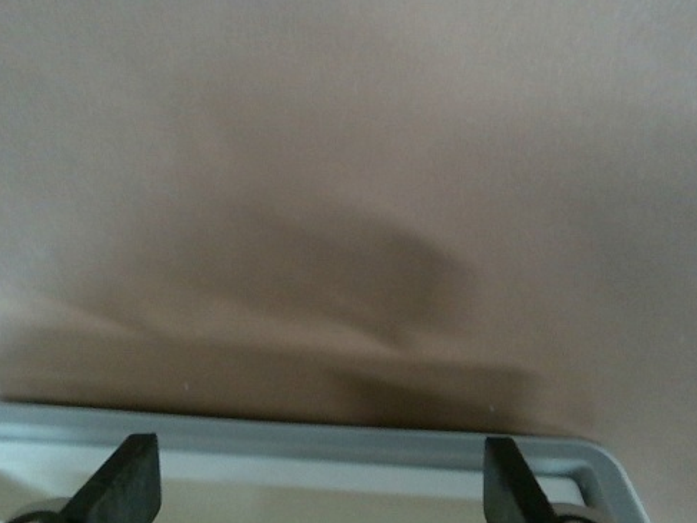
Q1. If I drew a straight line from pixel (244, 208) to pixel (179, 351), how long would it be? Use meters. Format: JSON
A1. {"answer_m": 0.071}

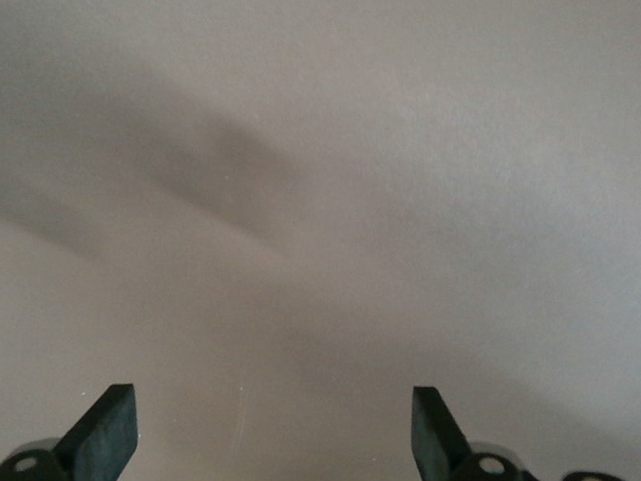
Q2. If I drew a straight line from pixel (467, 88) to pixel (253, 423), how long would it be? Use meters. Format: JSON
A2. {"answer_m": 0.217}

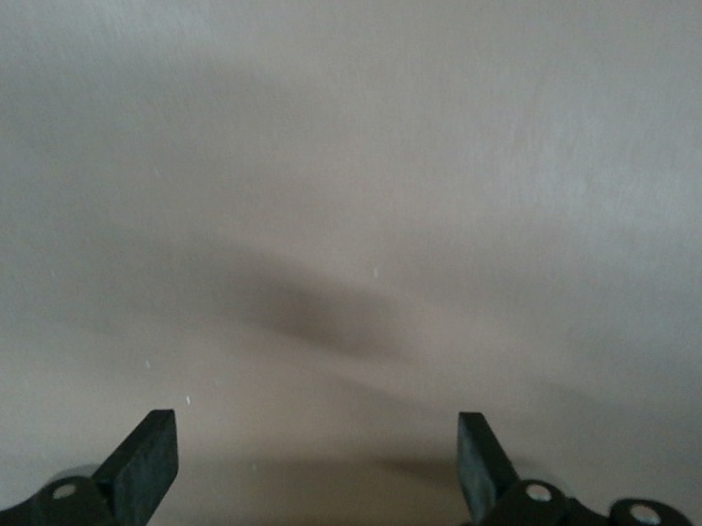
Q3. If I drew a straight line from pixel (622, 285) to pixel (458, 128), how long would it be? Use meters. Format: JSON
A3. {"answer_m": 0.100}

